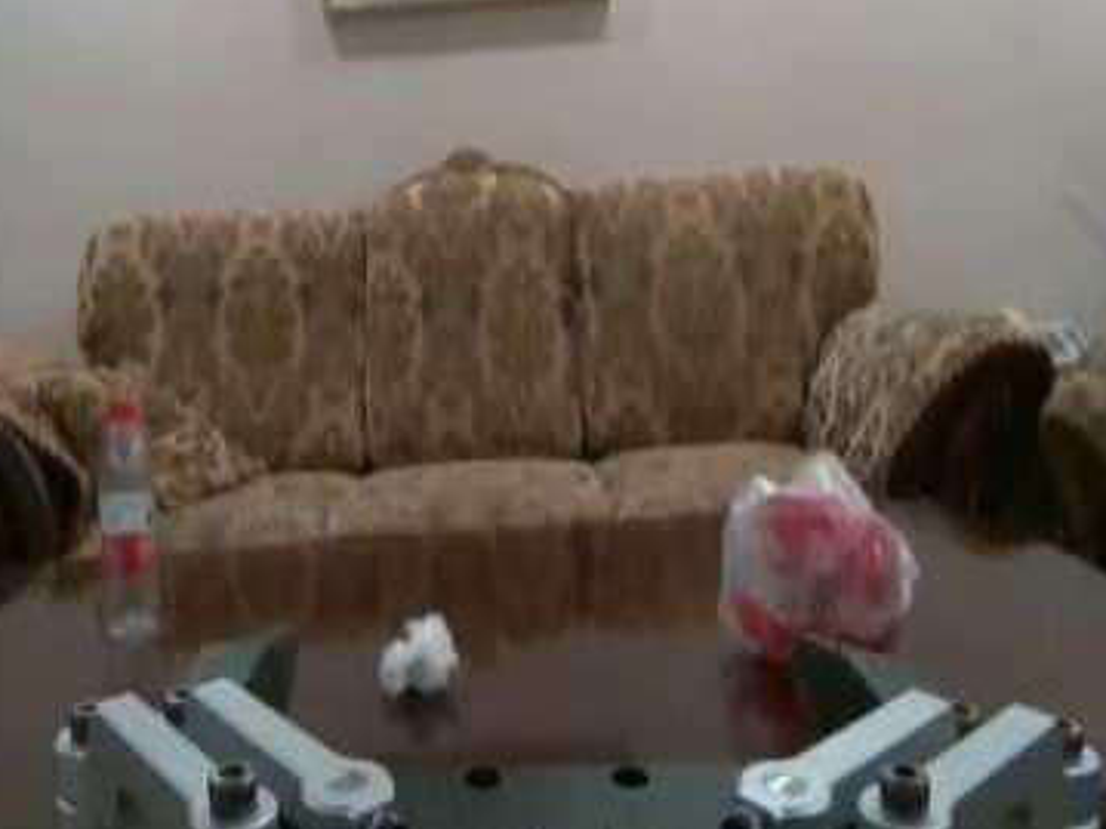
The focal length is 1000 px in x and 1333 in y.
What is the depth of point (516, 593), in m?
1.16
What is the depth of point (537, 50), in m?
2.73
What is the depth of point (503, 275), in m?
2.45
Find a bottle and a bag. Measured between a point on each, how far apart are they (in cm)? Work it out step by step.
Bottle: at (124, 494), depth ≈ 110.9 cm
Bag: at (817, 568), depth ≈ 87.2 cm
Gap across the image ≈ 69.0 cm
Depth gap = 110.9 − 87.2 = 23.7 cm
Total distance = √(gap across the image² + depth gap²) = √(69.0² + 23.7²) = 73.0 cm
